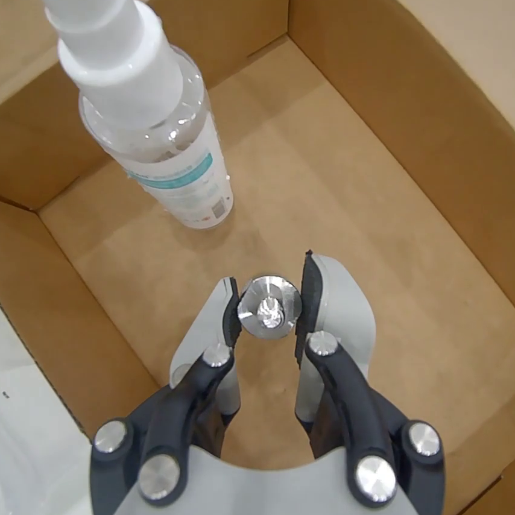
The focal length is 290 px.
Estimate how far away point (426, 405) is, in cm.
17.0
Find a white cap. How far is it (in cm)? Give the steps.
Position in the image: (131, 73)
Endpoints: (60, 61), (159, 18)
Apparent size = sqrt((159 - 60)^2 + (61 - 18)^2) = 108 px
True size: about 2.6 cm
Depth = focal length * true size / apparent size = 290 * 2.6 / 108 = 7.0 cm
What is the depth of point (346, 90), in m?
0.18
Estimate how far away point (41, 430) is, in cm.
16.8
